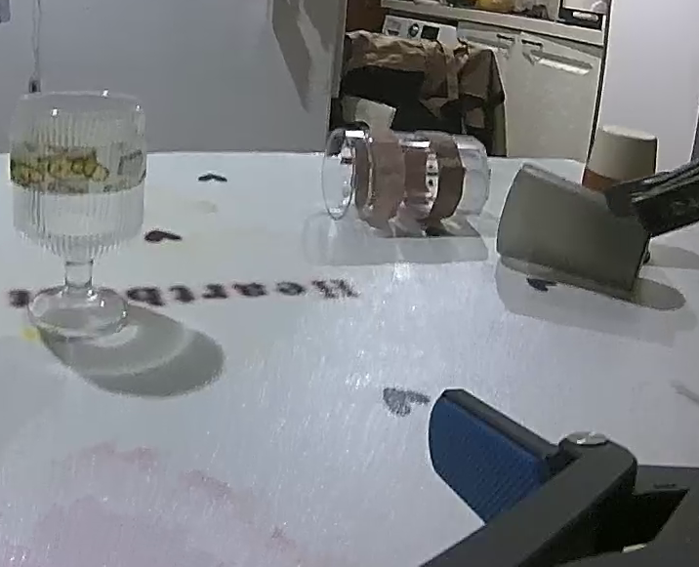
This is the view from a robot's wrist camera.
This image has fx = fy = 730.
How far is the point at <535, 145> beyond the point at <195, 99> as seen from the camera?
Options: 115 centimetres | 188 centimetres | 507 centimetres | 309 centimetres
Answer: 115 centimetres
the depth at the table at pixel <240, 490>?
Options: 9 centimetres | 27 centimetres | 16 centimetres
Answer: 27 centimetres
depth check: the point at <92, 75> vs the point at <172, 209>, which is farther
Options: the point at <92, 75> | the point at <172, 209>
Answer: the point at <92, 75>
